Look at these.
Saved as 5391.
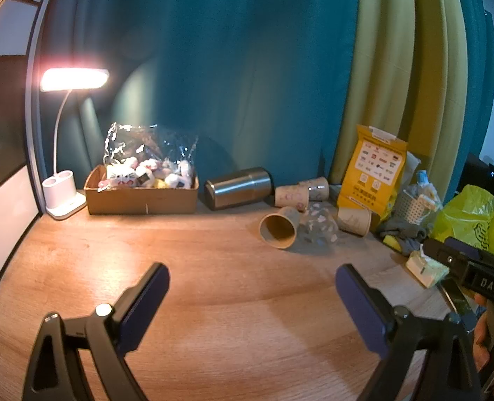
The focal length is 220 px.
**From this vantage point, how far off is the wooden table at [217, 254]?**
36.7 cm

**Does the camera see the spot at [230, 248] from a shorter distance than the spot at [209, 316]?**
No

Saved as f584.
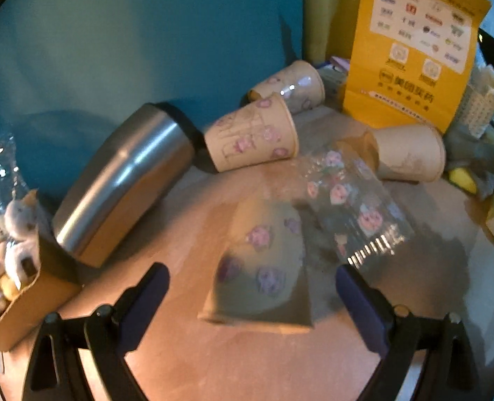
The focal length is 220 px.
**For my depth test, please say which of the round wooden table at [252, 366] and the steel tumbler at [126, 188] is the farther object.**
The steel tumbler

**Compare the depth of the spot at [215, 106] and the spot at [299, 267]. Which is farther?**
The spot at [215, 106]

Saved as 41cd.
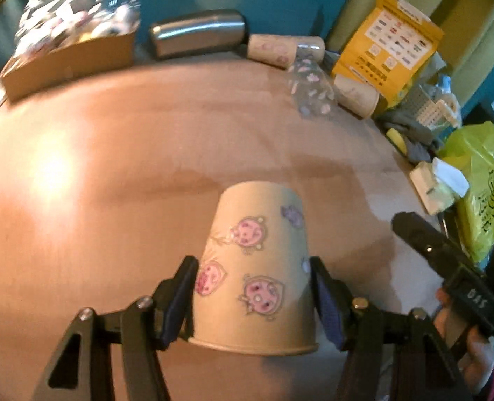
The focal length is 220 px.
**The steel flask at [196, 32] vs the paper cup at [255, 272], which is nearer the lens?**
The paper cup

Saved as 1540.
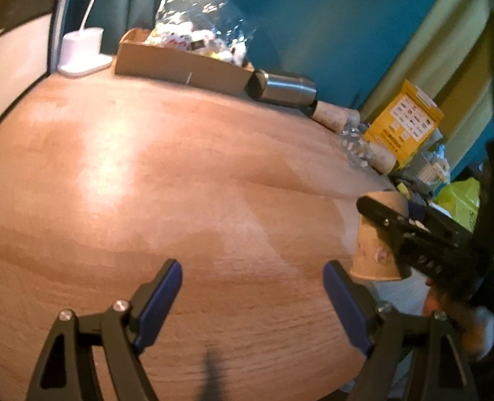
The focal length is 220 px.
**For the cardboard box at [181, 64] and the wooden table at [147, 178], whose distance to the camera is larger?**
The cardboard box

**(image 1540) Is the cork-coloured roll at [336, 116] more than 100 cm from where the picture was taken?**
No

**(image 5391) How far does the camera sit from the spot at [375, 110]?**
54.5 cm

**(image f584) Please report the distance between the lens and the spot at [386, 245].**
11.6 cm

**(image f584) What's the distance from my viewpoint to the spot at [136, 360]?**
12.8 cm

